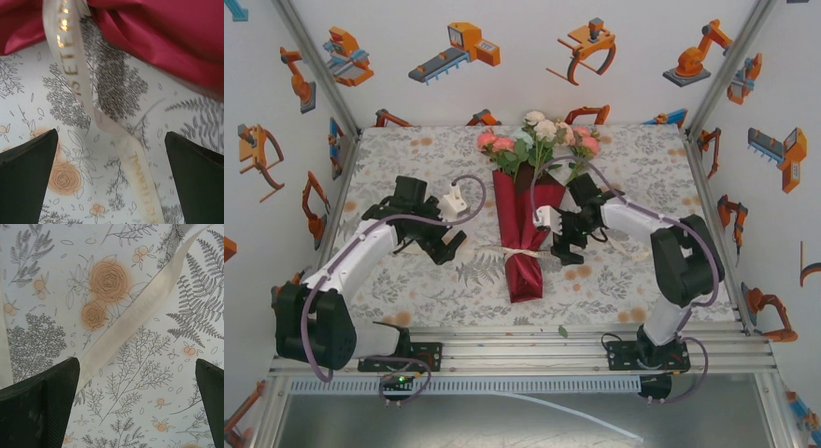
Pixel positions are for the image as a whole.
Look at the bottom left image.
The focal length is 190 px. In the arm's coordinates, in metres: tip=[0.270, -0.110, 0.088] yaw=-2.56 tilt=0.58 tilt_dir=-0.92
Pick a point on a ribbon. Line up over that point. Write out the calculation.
Ribbon: pixel (136, 312)
Spot straight below the gripper: (140, 334)
Gap right in the picture: about -0.004 m
Gap up in the picture: about 0.024 m
Picture right, in the arm's axes = (cos(yaw), sin(yaw)) = (cos(-2.56), sin(-2.56)) = (-0.836, -0.549)
Picture up, in the arm's axes = (-sin(yaw), cos(yaw)) = (0.549, -0.836)
Move = gap right * picture right + gap up * picture up = -0.004 * (-0.836, -0.549) + 0.024 * (0.549, -0.836) = (0.017, -0.018) m
New position = tip + move = (0.270, -0.110) + (0.017, -0.018) = (0.287, -0.128) m
Distance to move = sqrt(0.017^2 + (-0.018)^2) = 0.025 m
Lined up before moving (within 0.02 m)? 0.025 >= 0.02, so no
